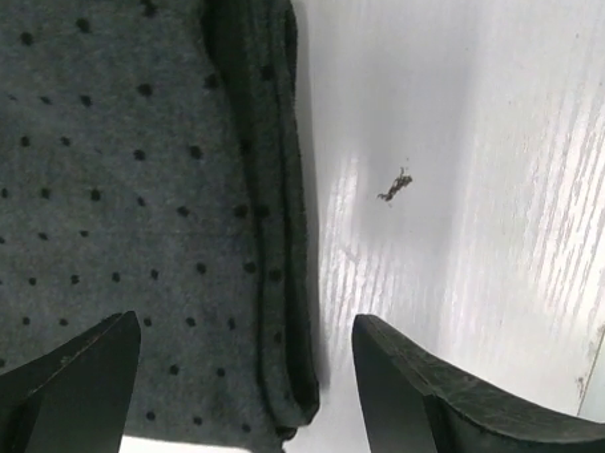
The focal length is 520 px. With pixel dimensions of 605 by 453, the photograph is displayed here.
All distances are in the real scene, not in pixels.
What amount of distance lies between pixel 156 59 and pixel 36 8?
0.130 ft

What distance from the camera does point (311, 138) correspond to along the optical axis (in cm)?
17.7

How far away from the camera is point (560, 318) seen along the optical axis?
17.4cm

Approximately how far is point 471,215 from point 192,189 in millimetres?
90

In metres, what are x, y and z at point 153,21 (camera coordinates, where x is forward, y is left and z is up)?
(0.147, 0.042, 0.057)

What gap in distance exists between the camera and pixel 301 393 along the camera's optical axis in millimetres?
194

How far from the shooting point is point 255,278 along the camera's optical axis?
6.82 inches

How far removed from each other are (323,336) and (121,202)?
0.090 m

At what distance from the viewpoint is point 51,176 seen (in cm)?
18.4

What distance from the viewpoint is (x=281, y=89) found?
162 mm

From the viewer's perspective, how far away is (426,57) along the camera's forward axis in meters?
0.161

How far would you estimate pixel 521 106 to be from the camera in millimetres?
159

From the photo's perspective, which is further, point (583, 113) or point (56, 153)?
point (56, 153)

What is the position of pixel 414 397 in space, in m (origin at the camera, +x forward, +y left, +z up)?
(0.088, -0.019, -0.029)

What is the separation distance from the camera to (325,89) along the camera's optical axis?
0.171 m

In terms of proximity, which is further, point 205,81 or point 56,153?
point 56,153

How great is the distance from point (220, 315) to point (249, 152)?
58mm

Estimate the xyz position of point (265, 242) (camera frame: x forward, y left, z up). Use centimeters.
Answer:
(17.3, 1.3, -0.5)

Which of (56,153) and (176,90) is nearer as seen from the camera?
(176,90)

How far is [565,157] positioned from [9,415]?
0.514ft

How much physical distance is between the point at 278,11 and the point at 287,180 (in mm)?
50
